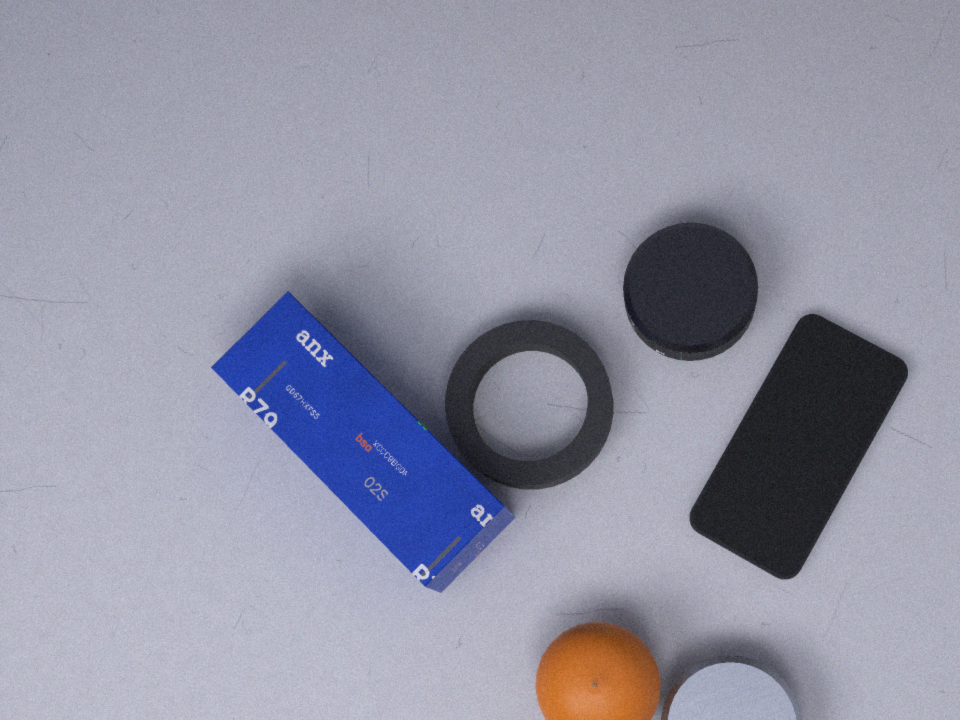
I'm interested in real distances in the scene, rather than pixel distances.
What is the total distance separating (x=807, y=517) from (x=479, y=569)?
0.210 m

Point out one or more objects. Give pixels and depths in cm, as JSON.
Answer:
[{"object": "can", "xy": [690, 291], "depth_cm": 104.4}]

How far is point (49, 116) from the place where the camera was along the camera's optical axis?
1158mm

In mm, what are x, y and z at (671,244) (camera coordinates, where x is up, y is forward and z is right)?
(73, 1052, 122)

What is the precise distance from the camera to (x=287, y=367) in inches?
40.57

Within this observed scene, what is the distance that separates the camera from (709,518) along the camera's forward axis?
3.420 ft

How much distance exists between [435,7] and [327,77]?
8.9cm

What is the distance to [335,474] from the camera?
3.326 ft

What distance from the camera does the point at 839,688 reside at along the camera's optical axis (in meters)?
1.021

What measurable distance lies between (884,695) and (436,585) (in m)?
0.284

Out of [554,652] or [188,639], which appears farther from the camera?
[188,639]

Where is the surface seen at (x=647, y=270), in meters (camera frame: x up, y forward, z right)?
(0.057, 1.050, 0.106)

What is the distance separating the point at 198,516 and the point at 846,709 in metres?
0.432

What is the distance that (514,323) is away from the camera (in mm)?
1065

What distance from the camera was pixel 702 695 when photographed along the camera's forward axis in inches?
39.22

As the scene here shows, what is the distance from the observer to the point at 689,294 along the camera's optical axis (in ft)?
3.426

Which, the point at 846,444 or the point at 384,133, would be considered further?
the point at 384,133
